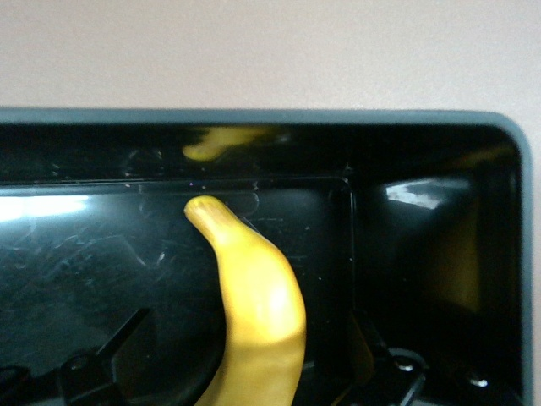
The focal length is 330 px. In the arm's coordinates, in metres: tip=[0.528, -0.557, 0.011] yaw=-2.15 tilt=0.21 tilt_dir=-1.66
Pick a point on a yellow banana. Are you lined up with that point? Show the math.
Yellow banana: pixel (258, 297)
Spot straight below the gripper: (252, 330)
Offset right in the picture ~ 0.000 m
Offset up in the picture ~ 0.023 m
Picture right, in the arm's axes = (cos(yaw), sin(yaw)) = (cos(-2.15), sin(-2.15)) = (-0.547, -0.837)
Picture up, in the arm's axes = (-sin(yaw), cos(yaw)) = (0.837, -0.547)
Move = offset right * picture right + offset up * picture up = 0.000 * (-0.547, -0.837) + 0.023 * (0.837, -0.547) = (0.019, -0.013) m
New position = tip + move = (0.528, -0.557) + (0.019, -0.013) = (0.547, -0.570) m
Length of the move = sqrt(0.019**2 + (-0.013)**2) = 0.023 m
Lined up (within 0.02 m)? 0.023 >= 0.02, so no
